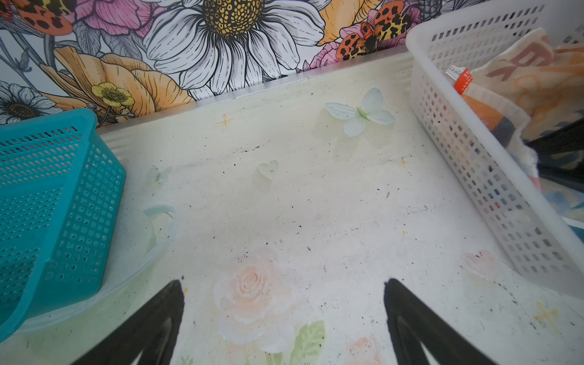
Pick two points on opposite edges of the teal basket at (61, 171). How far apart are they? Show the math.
True span ≈ 24.1 cm
Opposite edges: (62, 112), (62, 306)
Span in pixels = 306 - 112 = 194 px
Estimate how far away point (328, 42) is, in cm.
40.9
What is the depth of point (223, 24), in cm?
34.3
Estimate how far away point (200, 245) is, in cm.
29.7
